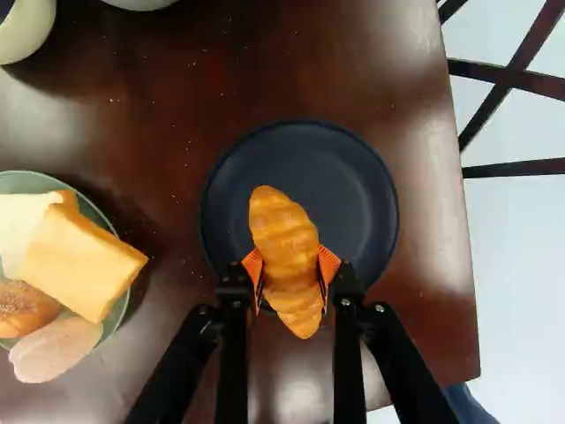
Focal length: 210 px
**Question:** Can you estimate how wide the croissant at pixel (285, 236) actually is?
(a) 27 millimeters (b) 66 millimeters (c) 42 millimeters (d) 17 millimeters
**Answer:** c

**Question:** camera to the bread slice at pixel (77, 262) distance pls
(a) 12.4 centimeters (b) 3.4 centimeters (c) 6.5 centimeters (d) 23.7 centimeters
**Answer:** d

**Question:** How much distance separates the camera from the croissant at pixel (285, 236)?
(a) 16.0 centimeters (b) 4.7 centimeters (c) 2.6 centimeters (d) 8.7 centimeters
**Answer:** a

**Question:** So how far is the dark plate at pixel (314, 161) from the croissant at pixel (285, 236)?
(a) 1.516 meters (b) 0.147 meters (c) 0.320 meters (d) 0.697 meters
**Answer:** b

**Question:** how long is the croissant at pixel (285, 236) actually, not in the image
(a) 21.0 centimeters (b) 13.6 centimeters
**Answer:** b

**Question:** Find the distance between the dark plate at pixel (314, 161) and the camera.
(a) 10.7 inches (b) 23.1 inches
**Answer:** a

